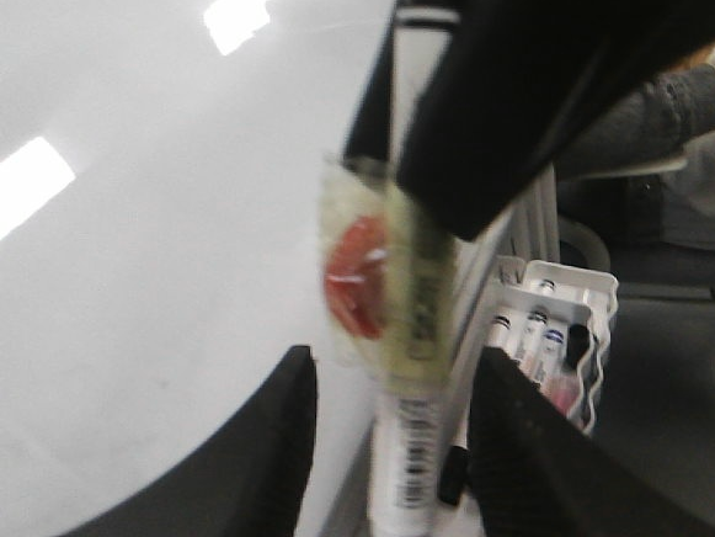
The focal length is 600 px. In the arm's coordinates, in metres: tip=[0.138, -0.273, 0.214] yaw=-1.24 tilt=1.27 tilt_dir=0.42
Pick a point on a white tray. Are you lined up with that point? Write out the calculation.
White tray: pixel (560, 340)
Where the gripper would land, going straight down: (419, 468)
Error right in the picture: about 0.067 m
Error up in the picture: about 0.223 m
Picture right, in the arm's axes = (cos(yaw), sin(yaw)) = (cos(-1.24), sin(-1.24)) = (0.325, -0.946)
Picture up, in the arm's axes = (-sin(yaw), cos(yaw)) = (0.946, 0.325)
Move = error right * picture right + error up * picture up = 0.067 * (0.325, -0.946) + 0.223 * (0.946, 0.325) = (0.233, 0.009) m
Target = tip + move = (0.138, -0.273) + (0.233, 0.009) = (0.371, -0.264) m
Length of the move = sqrt(0.233^2 + 0.009^2) = 0.233 m
Lined up (within 0.02 m)? 0.233 >= 0.02, so no
